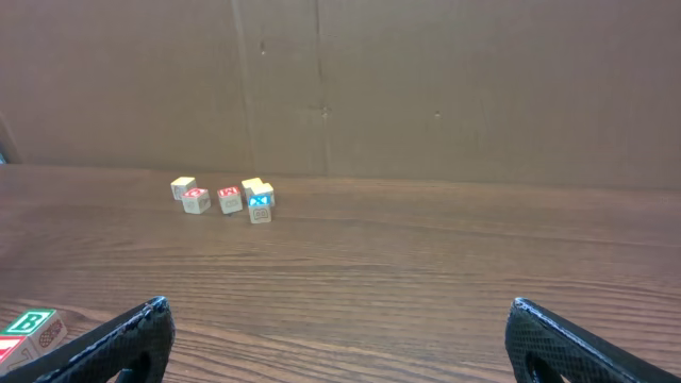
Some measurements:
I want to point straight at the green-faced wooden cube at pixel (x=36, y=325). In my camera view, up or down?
Down.
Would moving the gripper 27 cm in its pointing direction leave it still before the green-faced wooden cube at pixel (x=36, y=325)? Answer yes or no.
No.
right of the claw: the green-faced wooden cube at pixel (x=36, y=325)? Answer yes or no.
No.
